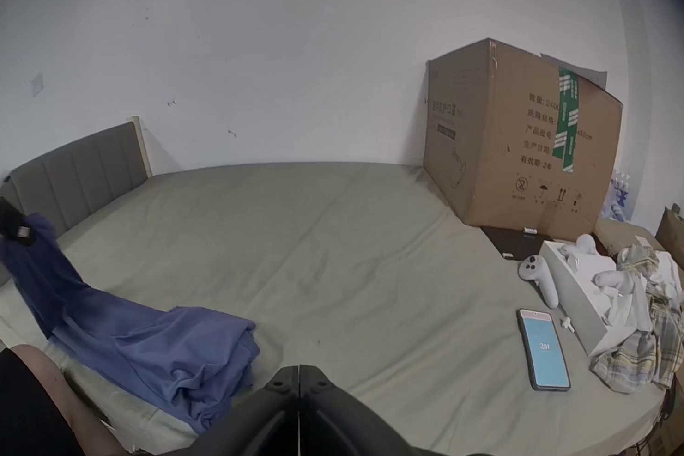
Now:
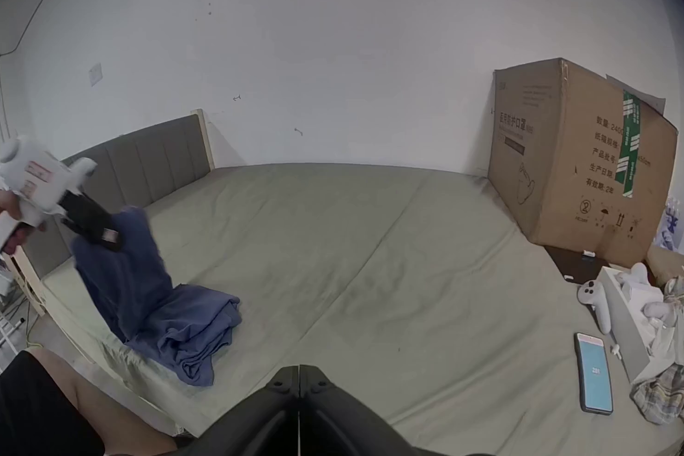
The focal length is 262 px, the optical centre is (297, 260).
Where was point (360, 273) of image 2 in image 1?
[281, 268]
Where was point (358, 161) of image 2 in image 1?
[292, 159]
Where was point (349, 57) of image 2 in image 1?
[281, 56]
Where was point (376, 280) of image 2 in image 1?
[298, 273]
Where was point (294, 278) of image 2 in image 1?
[216, 277]
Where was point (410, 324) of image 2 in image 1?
[331, 314]
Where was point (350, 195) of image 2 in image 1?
[280, 192]
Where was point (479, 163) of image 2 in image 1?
[414, 152]
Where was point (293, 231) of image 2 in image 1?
[218, 231]
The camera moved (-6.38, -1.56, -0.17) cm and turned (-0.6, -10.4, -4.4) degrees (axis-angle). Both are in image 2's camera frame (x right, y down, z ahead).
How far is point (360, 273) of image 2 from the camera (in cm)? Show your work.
Same point in image 1: (281, 268)
Lens distortion: small
Corrected for the turn = (281, 268) rotated by (0.6, 10.4, 4.4) degrees = (328, 266)
Shift in x = 328 - 360 = -32 px
Pixels from centre = 328 - 297 = 31 px
Depth = (focal length * move right - pixels from centre * move ahead) / shift = (262 * (-6.38) - 31 * (-0.17)) / (-32) = (-1671.56 - (-5.27)) / (-32) = -1666.29 / (-32) = 52.1 cm
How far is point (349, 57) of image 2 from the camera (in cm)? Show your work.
Same point in image 1: (281, 56)
Lens distortion: too large to triangulate
Depth by eye ≈ 92.9 cm
